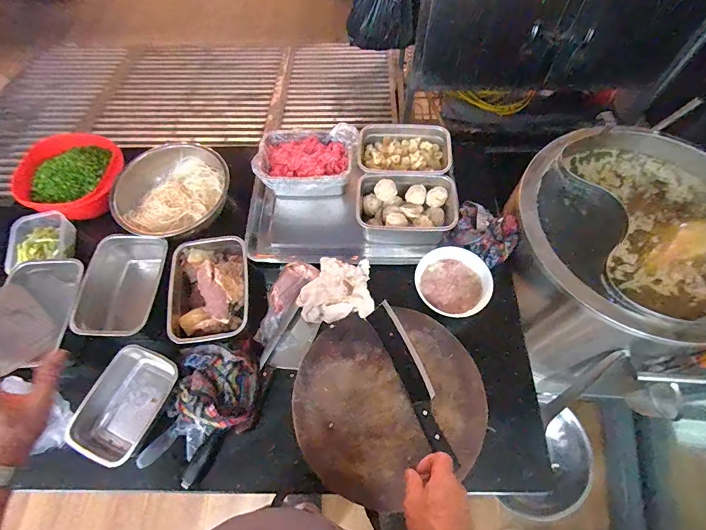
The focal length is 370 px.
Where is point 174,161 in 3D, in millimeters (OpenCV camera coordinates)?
(-423, -245, 867)

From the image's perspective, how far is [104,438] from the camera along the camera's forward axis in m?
0.646

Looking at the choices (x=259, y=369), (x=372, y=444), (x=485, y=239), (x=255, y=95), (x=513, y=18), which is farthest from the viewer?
(x=255, y=95)

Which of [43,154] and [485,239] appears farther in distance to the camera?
[43,154]

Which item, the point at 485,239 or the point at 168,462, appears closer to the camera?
the point at 168,462

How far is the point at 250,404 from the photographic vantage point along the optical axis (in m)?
0.658

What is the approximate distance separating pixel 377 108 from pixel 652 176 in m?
1.525

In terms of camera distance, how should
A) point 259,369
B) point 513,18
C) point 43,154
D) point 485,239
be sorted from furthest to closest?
point 513,18, point 43,154, point 485,239, point 259,369

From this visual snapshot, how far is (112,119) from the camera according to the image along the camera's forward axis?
1.945m

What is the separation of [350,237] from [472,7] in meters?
1.178

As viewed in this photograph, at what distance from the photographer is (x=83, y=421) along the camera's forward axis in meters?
0.634

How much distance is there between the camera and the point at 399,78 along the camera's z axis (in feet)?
6.772

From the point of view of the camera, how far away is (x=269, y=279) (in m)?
0.785

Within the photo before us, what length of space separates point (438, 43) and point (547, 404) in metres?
1.406

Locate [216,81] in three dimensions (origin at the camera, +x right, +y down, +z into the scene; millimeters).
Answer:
(-837, -1125, 2245)

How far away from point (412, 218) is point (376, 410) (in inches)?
15.28

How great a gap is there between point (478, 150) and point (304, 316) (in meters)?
1.560

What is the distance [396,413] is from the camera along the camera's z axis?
0.631 meters

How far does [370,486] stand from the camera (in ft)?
1.927

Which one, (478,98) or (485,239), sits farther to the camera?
(478,98)

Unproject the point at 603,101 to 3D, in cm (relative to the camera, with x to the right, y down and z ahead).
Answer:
(109.8, -71.8, 160.2)

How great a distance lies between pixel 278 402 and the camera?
673 mm

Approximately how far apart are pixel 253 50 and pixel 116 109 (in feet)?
2.904
